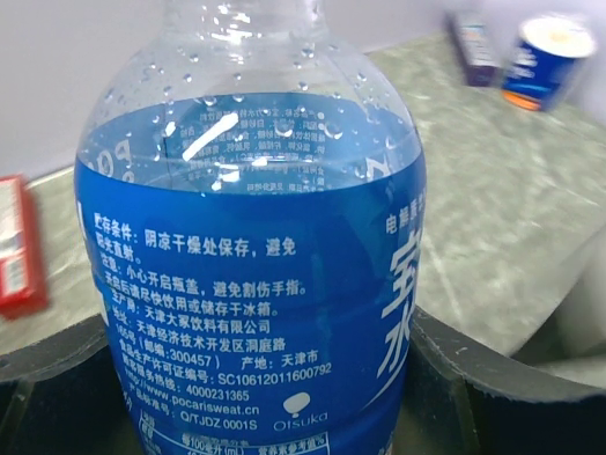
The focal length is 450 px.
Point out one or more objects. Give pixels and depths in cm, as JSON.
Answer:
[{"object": "held bottle", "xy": [261, 266], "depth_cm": 6.5}]

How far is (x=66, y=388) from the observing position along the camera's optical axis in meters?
0.074

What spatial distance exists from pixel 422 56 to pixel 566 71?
243 mm

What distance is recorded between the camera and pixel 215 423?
7.5 centimetres

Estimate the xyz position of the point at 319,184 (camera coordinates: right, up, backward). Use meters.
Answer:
(0.002, 0.006, -0.065)

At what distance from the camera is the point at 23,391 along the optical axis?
2.46 inches

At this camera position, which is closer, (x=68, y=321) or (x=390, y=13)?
(x=68, y=321)

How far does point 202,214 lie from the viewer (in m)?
0.062

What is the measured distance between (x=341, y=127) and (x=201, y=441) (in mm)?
58

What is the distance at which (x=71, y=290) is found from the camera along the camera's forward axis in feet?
1.719

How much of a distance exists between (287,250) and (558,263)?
0.602 m

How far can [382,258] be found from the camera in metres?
0.074

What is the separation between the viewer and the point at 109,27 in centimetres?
55.1

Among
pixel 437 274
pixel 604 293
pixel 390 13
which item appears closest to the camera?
pixel 604 293

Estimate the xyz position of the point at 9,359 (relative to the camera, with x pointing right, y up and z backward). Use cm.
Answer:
(-5.2, -2.4, -7.9)

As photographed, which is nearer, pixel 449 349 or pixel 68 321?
pixel 449 349

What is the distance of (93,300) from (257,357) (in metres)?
0.510

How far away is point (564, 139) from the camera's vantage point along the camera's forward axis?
0.712 meters
